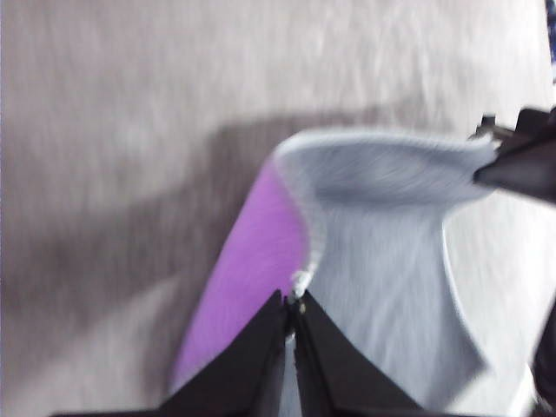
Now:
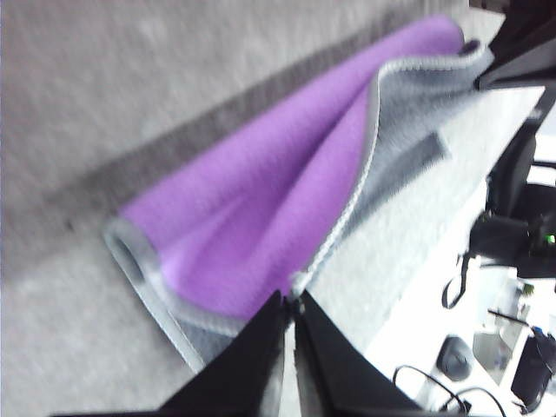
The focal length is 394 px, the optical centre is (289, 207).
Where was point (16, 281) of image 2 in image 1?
out of view
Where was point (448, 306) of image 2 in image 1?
out of view
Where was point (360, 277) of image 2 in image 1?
out of view
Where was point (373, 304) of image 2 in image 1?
out of view
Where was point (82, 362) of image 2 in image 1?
out of view
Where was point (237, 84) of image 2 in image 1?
hidden
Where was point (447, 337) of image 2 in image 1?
out of view
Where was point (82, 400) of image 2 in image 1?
out of view
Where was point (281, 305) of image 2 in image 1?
on the gripper
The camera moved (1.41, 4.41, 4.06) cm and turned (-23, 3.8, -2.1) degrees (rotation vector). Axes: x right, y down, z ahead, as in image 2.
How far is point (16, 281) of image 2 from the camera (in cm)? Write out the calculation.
Match in image 1: out of view, so can't triangulate
Estimated depth ≈ 11.8 cm
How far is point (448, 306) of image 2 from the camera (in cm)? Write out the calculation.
Match in image 1: out of view, so can't triangulate
Estimated depth ≈ 53.0 cm
